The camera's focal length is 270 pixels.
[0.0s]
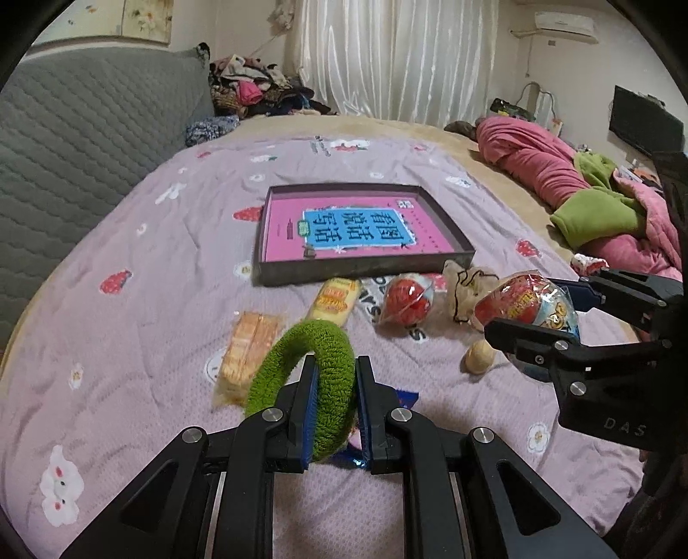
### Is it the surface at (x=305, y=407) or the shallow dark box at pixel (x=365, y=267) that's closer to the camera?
the surface at (x=305, y=407)

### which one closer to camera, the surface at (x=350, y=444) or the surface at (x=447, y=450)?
the surface at (x=447, y=450)

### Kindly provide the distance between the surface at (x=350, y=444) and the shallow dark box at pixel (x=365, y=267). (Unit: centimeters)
22.0 cm

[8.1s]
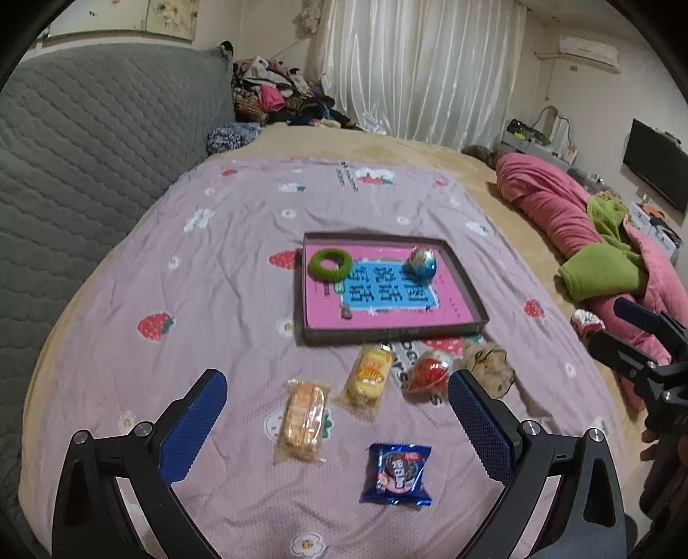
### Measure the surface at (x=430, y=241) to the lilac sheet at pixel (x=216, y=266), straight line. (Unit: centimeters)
43.7 cm

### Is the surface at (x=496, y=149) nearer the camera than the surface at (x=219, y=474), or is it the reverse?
the surface at (x=219, y=474)

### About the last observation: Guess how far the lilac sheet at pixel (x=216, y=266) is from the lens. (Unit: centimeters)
44.4 cm

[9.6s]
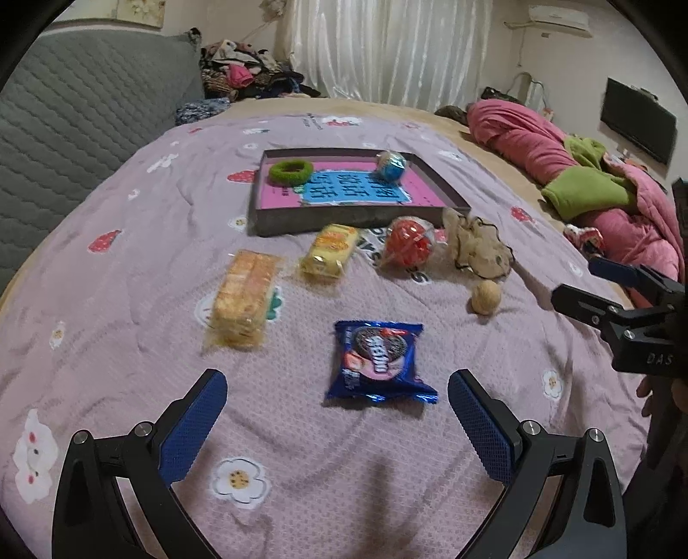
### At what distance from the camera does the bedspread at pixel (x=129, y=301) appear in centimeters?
20.2 cm

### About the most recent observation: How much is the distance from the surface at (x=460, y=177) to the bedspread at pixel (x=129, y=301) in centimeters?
61.3 cm

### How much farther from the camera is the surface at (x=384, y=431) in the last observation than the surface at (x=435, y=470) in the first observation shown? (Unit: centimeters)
9.8 cm

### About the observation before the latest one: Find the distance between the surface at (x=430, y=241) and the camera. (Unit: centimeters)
54.5 cm

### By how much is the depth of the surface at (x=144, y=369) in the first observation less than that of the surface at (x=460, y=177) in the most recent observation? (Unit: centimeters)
28.6 cm

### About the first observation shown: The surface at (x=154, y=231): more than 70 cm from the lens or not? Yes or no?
no

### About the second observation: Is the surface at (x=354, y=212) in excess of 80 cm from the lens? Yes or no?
no

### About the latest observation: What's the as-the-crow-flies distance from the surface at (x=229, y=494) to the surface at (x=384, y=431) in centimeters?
10.6 cm

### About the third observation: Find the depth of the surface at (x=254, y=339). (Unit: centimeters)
19.7 cm

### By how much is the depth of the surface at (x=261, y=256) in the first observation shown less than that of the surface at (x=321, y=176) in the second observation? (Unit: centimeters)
42.4 cm

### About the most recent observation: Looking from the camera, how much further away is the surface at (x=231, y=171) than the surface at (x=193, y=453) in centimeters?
35.1 cm

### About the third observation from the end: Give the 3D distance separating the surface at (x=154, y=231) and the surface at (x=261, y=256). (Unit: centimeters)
25.2 cm

